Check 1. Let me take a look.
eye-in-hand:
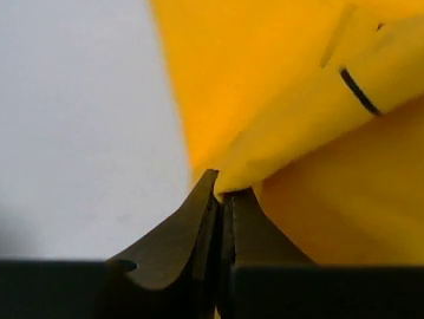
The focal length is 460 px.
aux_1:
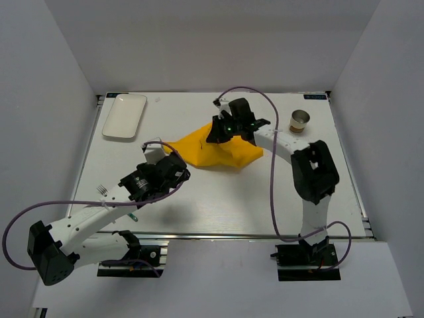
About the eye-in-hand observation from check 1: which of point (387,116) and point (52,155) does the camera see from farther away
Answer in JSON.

{"answer": "point (52,155)"}

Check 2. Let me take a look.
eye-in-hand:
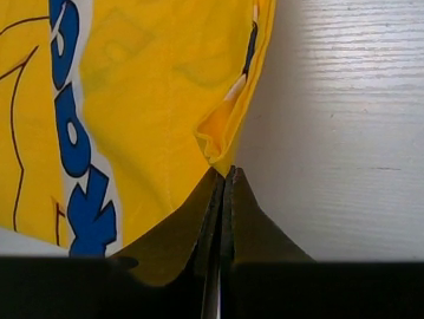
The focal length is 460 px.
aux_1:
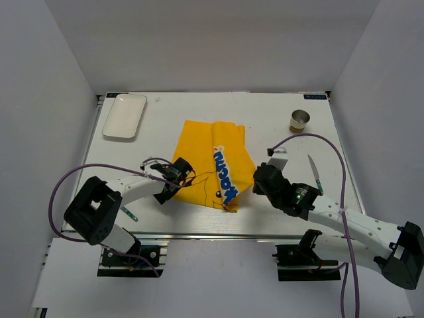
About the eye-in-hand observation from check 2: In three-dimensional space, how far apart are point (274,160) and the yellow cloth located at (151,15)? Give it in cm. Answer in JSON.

{"answer_cm": 11.0}

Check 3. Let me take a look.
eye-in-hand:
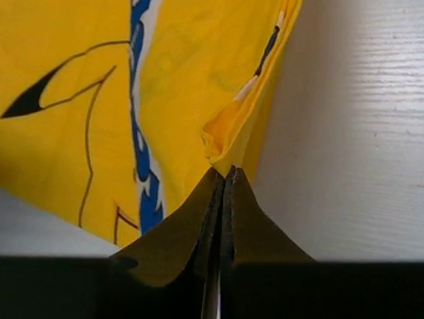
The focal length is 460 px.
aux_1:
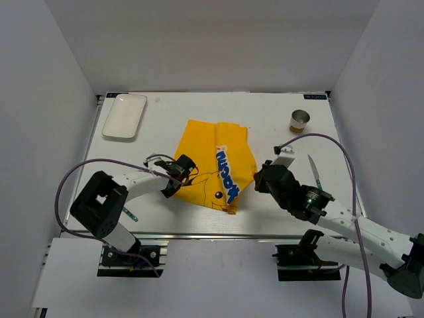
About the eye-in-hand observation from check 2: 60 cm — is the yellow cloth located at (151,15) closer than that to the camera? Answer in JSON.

{"answer": true}

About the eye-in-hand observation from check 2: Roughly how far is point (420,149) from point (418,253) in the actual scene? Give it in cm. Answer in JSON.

{"answer_cm": 5.6}

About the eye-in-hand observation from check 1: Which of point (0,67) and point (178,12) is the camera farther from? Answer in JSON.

{"answer": "point (0,67)"}

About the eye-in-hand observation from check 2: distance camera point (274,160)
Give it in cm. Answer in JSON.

{"answer_cm": 26.8}

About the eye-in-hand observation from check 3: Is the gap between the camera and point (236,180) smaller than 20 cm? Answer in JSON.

{"answer": true}

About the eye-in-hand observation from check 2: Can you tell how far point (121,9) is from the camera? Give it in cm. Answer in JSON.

{"answer_cm": 27.3}

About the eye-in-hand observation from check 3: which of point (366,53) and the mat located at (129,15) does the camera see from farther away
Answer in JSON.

{"answer": "mat located at (129,15)"}

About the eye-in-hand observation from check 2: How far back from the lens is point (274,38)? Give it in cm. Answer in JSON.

{"answer_cm": 26.7}

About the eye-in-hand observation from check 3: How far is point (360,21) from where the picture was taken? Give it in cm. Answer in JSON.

{"answer_cm": 28.2}

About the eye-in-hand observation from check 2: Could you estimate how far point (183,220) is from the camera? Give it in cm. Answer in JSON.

{"answer_cm": 10.1}

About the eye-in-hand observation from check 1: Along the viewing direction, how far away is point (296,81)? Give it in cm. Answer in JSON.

{"answer_cm": 22.7}

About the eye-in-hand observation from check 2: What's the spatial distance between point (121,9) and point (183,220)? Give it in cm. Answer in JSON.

{"answer_cm": 20.6}

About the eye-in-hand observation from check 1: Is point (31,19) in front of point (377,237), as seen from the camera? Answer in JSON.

{"answer": false}

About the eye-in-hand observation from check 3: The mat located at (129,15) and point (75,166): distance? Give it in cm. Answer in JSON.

{"answer_cm": 12.2}

